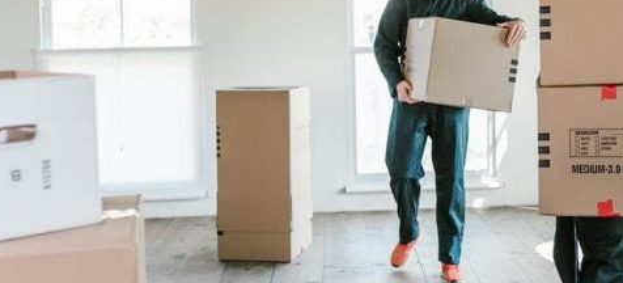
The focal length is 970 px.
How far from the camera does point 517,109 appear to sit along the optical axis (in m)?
6.13

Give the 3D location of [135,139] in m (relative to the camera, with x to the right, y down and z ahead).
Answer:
(-1.11, -0.01, 6.15)

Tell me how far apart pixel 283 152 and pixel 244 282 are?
655mm

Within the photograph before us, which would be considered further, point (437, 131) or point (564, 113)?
point (437, 131)

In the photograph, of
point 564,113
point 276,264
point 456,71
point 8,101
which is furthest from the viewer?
point 276,264

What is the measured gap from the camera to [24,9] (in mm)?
6058

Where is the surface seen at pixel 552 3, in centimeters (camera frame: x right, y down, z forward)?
(62, -36, 249)

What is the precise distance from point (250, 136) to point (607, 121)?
2.36 metres

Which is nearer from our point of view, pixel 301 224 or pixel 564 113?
pixel 564 113

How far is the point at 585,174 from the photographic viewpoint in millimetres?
2504

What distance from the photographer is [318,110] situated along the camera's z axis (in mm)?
6107

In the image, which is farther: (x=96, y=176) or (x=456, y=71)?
(x=456, y=71)

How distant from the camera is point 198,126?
6.12m

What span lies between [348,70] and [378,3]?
0.47m

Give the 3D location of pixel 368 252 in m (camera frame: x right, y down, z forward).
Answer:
(0.29, 0.56, 4.89)

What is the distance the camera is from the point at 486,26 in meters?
3.76

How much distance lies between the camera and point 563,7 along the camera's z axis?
2477 mm

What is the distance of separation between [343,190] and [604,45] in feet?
12.4

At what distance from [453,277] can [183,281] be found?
1.19 metres

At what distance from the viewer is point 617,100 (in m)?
2.44

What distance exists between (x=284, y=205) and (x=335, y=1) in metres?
1.91

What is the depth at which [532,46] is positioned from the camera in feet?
20.0

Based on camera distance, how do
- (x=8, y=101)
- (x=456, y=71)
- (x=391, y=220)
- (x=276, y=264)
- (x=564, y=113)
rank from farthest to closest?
1. (x=391, y=220)
2. (x=276, y=264)
3. (x=456, y=71)
4. (x=564, y=113)
5. (x=8, y=101)
